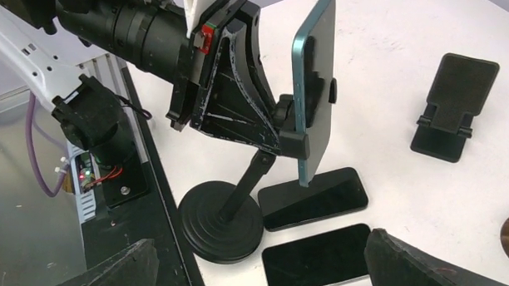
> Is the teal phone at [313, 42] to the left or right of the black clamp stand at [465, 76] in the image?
left
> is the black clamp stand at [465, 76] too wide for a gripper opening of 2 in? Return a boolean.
true
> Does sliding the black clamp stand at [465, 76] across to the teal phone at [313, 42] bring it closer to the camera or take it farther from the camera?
closer
